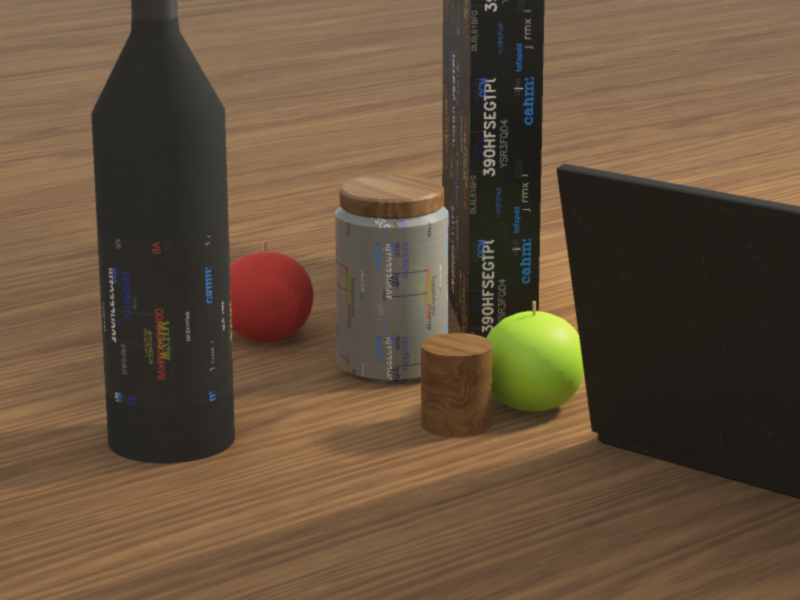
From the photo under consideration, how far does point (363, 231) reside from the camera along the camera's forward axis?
145.4 cm

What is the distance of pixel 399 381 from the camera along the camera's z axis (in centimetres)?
148.7

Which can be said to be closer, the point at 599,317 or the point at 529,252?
the point at 599,317

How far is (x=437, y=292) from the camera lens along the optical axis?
148.0 cm

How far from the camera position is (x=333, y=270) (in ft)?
5.821

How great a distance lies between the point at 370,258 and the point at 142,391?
0.218 meters

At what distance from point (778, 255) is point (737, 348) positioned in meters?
0.082

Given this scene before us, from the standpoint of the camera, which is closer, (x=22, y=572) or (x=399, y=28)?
(x=22, y=572)

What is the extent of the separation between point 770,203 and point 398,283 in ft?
1.162

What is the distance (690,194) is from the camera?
4.001ft

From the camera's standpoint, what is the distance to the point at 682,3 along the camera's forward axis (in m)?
3.188

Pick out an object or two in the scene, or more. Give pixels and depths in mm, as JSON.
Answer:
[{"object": "cylinder", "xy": [456, 385], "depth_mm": 1376}]

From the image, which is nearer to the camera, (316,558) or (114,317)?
(316,558)

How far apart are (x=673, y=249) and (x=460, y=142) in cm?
36.2

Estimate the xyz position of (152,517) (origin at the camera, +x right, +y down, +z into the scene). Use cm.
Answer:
(-15.6, 13.7, 125.7)

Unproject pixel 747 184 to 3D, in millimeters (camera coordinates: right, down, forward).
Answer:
(361, -120, 2066)

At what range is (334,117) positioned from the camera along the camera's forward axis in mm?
2382

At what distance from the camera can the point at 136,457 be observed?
1347mm
